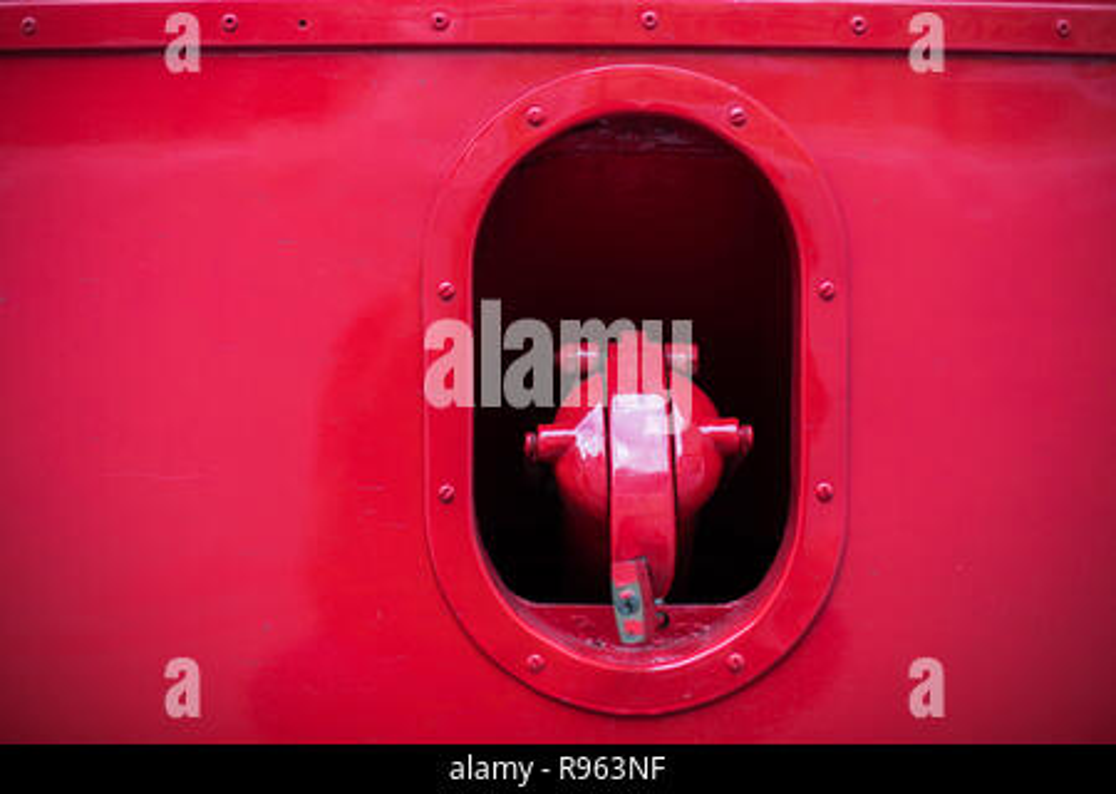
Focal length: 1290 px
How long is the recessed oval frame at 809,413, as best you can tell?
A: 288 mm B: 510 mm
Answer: A
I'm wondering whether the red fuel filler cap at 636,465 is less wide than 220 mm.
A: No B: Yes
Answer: B
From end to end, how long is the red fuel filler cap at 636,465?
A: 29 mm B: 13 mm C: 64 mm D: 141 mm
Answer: D
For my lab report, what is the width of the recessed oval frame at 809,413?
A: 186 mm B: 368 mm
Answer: A
